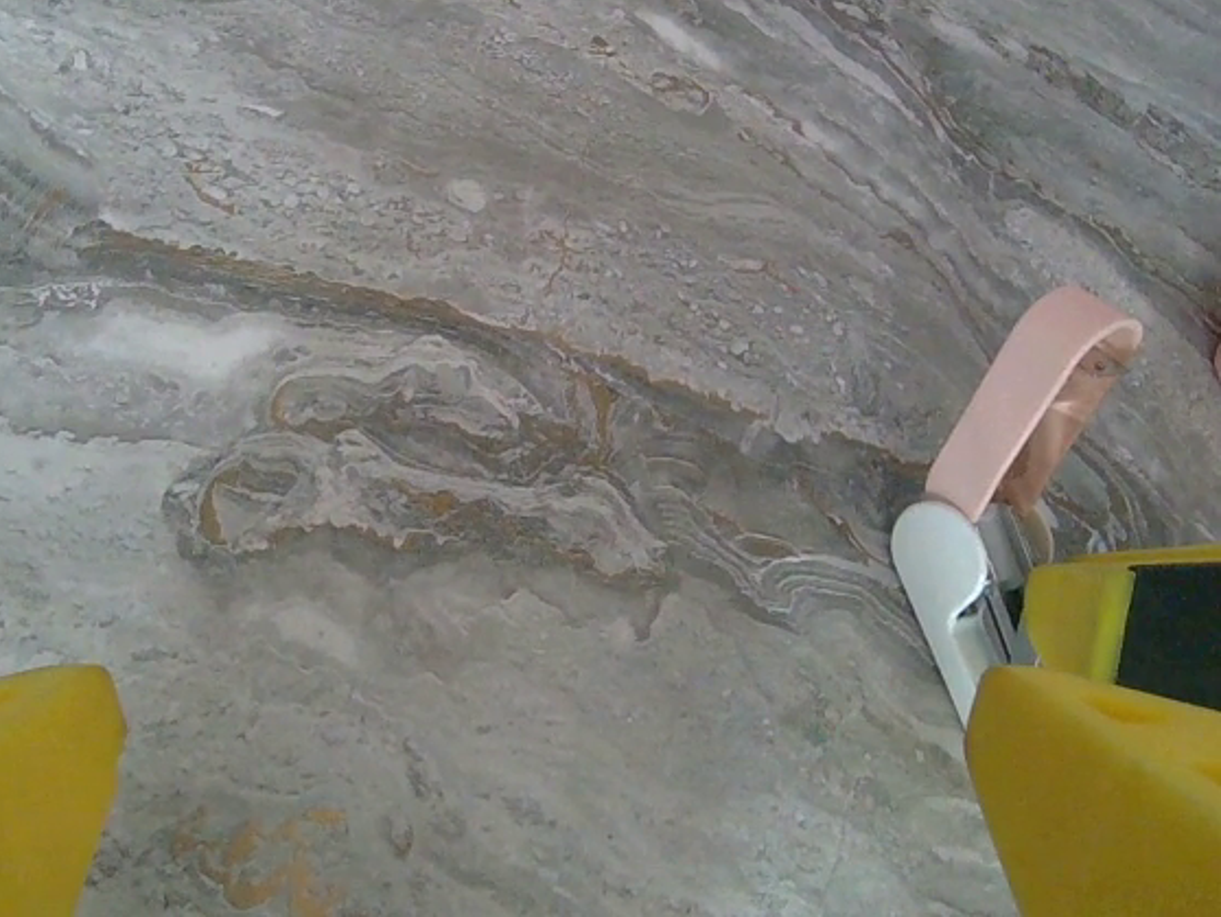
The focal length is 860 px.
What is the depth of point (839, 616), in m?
0.204
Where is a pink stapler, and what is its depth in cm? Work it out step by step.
Position in the image: (966, 546)
Edge pixels: (939, 670), (1065, 288)
Apparent size = sqrt((1065 - 939)^2 + (670 - 288)^2) = 402 px
Real size: about 9.2 cm
Distance from the camera = focal length * real size / apparent size = 860 * 9.2 / 402 = 19.7 cm
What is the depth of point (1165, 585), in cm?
14.8
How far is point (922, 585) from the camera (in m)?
0.207
